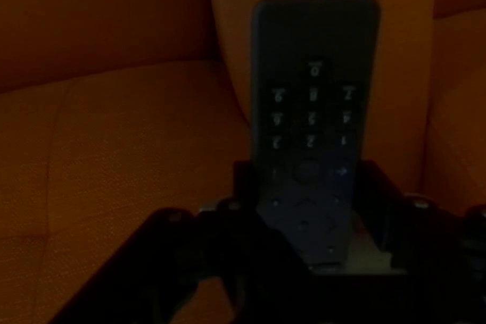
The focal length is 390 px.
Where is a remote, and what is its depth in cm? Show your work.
Pixel: (314, 32)
Edges: (251, 128), (362, 137)
Span in the image = sqrt((362 - 251)**2 + (137 - 128)**2) = 111 px
Physical span ~ 4.5 cm
Depth = focal length * physical span / span in the image = 390 * 4.5 / 111 = 15.8 cm
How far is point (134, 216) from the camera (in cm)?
32.3
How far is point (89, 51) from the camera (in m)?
0.506
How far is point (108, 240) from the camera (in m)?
0.312
